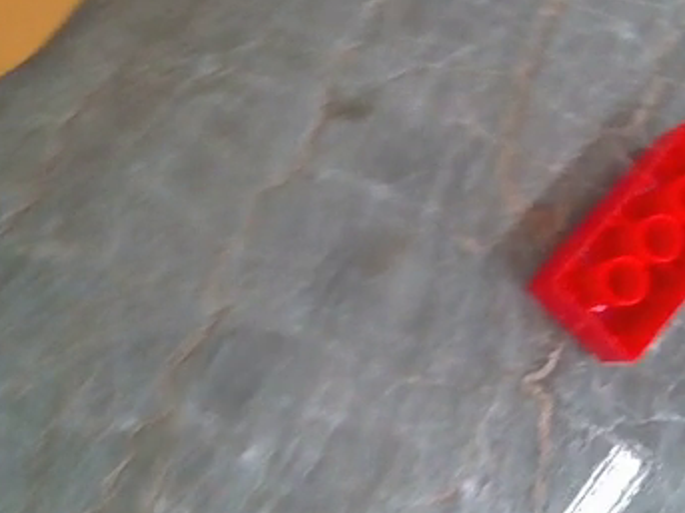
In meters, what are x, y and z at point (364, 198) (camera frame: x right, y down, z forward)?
(0.006, -0.016, 0.217)

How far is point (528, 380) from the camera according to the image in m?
0.215

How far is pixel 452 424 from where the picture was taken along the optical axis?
21.1 centimetres

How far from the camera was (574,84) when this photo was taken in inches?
9.06

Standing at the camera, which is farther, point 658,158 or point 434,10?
point 434,10

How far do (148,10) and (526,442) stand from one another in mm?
154

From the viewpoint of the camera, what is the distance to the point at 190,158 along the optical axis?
21.3 centimetres

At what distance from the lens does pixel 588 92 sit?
23.0 cm

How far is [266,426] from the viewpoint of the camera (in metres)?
0.204

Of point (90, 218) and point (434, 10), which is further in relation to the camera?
point (434, 10)

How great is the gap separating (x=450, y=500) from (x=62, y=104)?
0.145 meters

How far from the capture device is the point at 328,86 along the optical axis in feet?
0.723

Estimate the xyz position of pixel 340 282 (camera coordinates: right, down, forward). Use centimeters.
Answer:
(0.0, 0.7, 21.3)

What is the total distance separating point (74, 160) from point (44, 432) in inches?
2.71

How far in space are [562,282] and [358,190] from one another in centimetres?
6.0

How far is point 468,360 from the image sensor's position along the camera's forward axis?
0.214 meters

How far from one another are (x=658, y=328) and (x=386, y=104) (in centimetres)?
9.5

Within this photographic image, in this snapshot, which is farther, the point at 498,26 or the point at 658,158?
the point at 498,26

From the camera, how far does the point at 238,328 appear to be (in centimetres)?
20.7

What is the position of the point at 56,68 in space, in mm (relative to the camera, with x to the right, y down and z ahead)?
(-73, -48, 212)

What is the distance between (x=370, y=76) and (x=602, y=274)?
8.3cm
